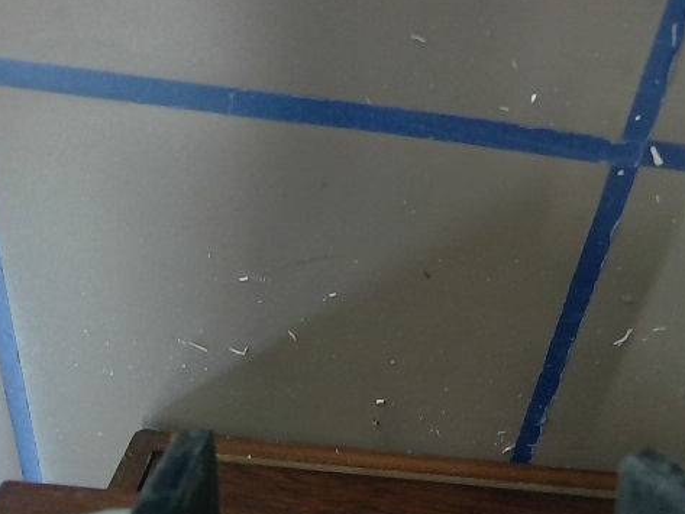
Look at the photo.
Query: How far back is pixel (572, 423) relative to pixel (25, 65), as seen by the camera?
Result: Around 6.5cm deeper.
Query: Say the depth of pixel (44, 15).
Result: That's 23.0cm.
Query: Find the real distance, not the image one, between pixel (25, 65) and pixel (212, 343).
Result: Estimated: 13.0cm.
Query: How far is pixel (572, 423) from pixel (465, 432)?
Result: Just about 4.9cm.
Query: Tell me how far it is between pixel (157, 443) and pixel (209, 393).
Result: I'd say 3.5cm.
